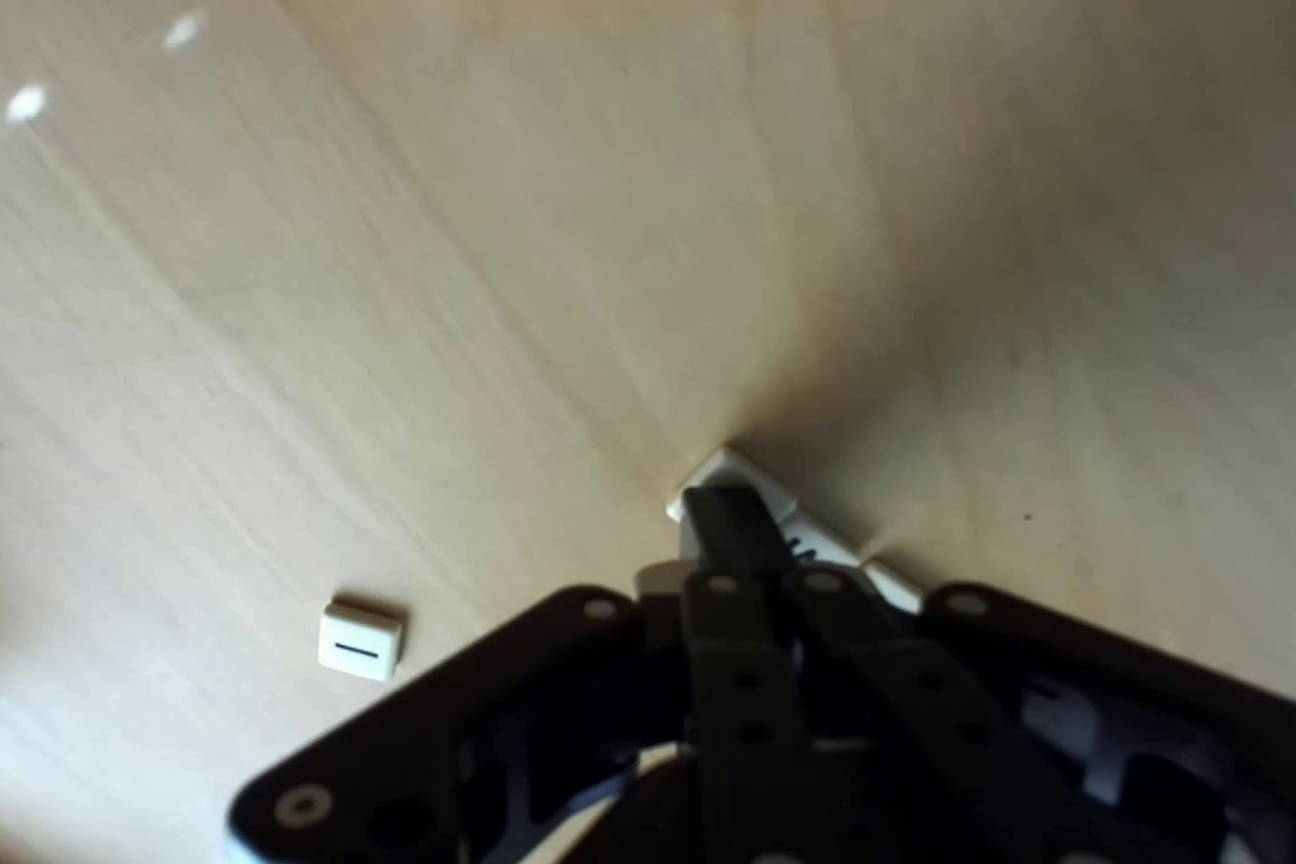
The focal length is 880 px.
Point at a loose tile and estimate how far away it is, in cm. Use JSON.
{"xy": [358, 641], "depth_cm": 20.6}
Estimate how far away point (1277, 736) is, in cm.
9.5
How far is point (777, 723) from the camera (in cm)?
9.1
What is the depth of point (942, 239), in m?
0.140
